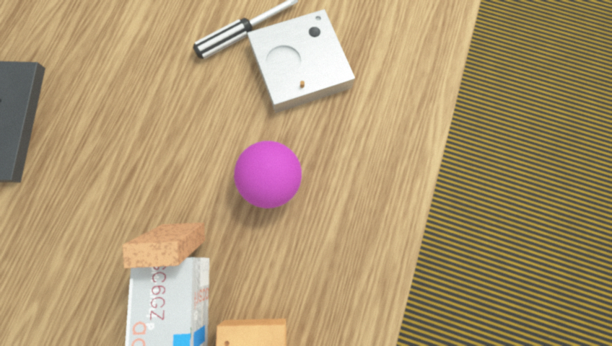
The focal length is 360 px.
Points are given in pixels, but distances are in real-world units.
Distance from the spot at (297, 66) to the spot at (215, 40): 9.9 centimeters
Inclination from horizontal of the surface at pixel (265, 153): 23 degrees
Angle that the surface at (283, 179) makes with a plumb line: 54 degrees
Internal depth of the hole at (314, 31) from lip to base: 1.8 centimeters
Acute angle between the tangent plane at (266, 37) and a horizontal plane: 0 degrees
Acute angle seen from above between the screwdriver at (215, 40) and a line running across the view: 33 degrees
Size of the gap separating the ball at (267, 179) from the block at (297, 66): 4.7 centimeters
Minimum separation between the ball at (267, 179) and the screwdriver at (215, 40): 13.3 centimeters
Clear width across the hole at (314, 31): 1.4 centimeters
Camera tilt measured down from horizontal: 76 degrees
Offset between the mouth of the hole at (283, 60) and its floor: 0.4 centimeters
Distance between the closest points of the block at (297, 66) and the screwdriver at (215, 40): 0.7 centimeters
